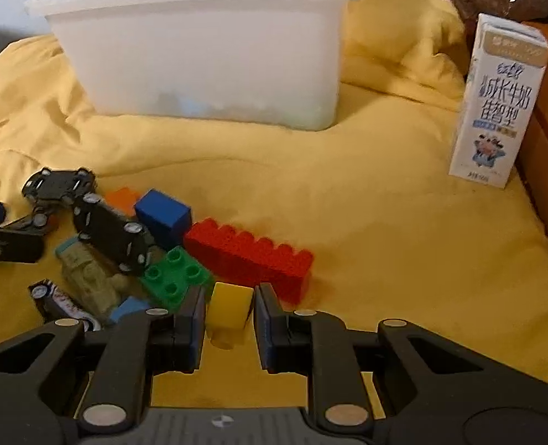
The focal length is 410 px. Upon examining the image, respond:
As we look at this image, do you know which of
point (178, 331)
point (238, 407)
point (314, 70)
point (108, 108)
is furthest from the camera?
point (108, 108)

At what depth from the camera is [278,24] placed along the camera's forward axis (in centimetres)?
25.5

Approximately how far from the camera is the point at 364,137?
322mm

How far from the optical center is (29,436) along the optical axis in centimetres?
4.6

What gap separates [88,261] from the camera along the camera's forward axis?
22.6 cm

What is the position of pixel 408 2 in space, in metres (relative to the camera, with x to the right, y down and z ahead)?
(0.135, -0.206, 0.341)

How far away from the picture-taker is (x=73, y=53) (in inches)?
12.18

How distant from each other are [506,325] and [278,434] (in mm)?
184

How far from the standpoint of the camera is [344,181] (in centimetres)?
28.8

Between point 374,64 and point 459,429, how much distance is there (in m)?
0.362

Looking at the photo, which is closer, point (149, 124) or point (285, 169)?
point (285, 169)

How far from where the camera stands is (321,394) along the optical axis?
0.065 meters

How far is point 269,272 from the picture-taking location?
21.8cm

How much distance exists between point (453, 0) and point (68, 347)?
0.375 m

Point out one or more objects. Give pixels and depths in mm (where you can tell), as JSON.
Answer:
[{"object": "green brick", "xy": [175, 278], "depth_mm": 218}, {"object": "orange block", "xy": [122, 195]}, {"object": "blue block", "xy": [162, 216], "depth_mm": 234}, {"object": "milk carton", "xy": [498, 103], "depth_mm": 242}, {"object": "rumpled yellow cloth", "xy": [372, 214], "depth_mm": 263}, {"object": "yellow block", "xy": [230, 305], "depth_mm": 125}]

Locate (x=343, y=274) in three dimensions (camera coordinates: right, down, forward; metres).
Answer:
(0.040, 0.030, 0.232)

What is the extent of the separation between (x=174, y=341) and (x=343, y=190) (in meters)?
0.208
